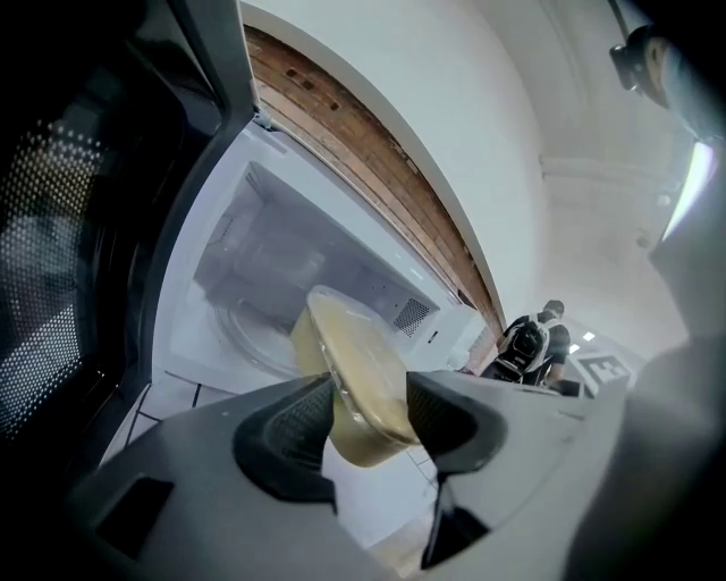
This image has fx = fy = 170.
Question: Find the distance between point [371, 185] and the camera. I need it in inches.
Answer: 22.6 inches.

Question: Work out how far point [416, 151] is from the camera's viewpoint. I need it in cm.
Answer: 50.0 centimeters.

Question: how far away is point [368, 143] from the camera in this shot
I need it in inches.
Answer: 19.8 inches.

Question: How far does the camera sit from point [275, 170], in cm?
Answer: 9.9 centimeters.

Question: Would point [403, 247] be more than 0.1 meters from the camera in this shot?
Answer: Yes.

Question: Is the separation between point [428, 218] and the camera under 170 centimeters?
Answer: Yes.

